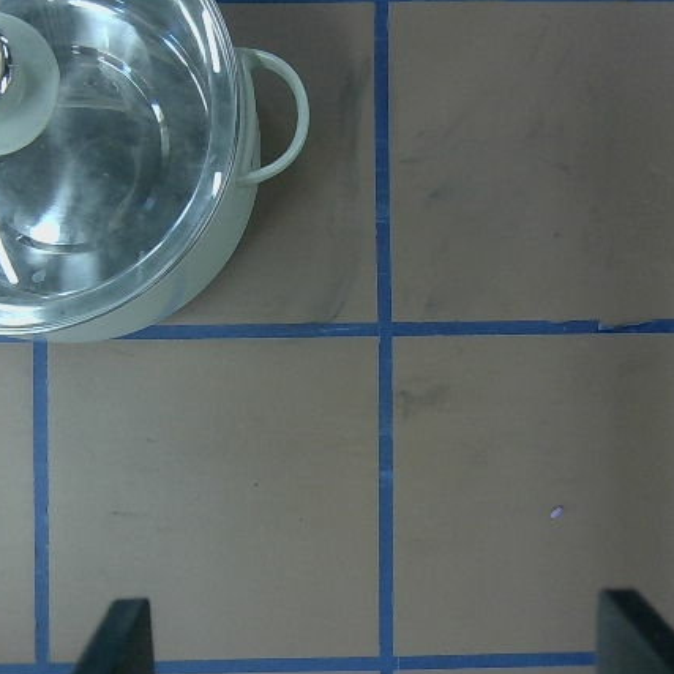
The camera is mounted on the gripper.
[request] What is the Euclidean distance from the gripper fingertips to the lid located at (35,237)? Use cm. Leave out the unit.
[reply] 35.2
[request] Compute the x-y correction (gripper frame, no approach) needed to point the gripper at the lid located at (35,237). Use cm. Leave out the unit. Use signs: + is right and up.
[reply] [-18.0, 9.3]
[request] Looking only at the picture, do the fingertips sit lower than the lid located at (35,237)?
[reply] yes
